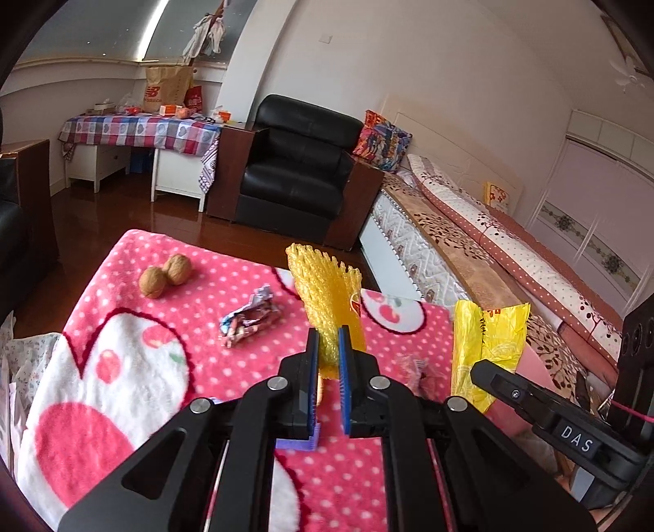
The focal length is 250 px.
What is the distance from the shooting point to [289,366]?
0.090 metres

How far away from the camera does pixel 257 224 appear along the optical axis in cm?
135.7

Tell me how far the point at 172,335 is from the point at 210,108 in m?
2.005

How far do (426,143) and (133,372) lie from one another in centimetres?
211.9

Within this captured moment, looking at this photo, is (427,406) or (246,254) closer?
(427,406)

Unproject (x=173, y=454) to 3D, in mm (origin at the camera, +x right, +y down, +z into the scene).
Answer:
(-40, 47, 42)

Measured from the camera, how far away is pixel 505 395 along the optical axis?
11.1cm

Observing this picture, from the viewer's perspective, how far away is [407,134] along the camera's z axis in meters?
1.605

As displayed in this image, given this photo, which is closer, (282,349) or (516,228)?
(282,349)

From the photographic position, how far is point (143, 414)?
0.135 m

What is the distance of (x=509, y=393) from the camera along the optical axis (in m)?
0.110

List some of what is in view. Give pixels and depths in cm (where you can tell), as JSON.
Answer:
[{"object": "black armchair", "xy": [299, 172], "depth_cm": 133.6}, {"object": "pink polka-dot blanket", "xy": [123, 348], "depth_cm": 16.5}, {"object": "yellow foam fruit net", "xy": [325, 293]}, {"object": "checked-cloth table", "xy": [139, 131], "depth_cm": 95.0}, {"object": "purple scrap", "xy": [296, 444], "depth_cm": 16.3}, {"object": "bed", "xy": [491, 254], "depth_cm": 83.6}]

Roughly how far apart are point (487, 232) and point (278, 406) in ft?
3.481

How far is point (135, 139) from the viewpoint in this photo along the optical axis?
96.9 centimetres

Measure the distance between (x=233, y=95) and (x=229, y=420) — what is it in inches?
78.16

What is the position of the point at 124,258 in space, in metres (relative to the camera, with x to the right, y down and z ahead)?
(-0.251, -0.014, 0.236)

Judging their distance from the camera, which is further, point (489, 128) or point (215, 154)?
point (489, 128)

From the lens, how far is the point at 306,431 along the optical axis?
0.201ft
